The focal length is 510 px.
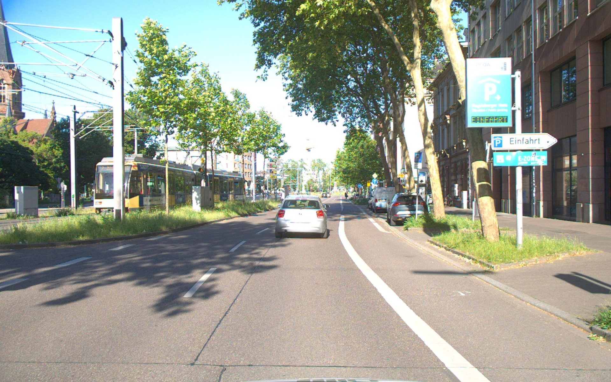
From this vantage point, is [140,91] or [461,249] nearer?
[461,249]

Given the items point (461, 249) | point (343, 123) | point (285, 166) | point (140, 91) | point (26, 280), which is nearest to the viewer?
point (26, 280)

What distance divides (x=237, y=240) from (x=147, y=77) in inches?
404

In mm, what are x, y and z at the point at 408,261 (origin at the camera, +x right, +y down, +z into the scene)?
(2223, 1603, 11677)

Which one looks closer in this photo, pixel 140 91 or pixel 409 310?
pixel 409 310

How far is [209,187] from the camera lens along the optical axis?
3442cm

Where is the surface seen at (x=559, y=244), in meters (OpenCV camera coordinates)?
(5.75, 1.24, 11.87)

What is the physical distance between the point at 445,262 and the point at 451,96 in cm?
4280

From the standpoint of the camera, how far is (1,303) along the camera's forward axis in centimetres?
680

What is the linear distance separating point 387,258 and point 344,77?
28143mm

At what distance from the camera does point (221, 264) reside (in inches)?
422

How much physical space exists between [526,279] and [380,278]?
2.56 m

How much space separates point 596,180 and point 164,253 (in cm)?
1807

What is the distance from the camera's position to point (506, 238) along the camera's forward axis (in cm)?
1248

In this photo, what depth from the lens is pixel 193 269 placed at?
33.1 feet

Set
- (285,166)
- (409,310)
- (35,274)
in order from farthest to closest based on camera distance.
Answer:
1. (285,166)
2. (35,274)
3. (409,310)

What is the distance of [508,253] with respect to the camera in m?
10.9

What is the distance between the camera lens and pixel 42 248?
13.6 meters

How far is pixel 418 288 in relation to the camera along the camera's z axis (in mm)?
8468

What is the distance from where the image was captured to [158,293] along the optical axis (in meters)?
7.59

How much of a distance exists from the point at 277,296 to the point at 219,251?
5.91m

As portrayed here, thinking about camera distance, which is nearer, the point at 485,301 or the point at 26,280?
the point at 485,301

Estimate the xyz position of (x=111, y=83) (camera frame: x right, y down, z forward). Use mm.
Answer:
(-7409, -3689, 19105)
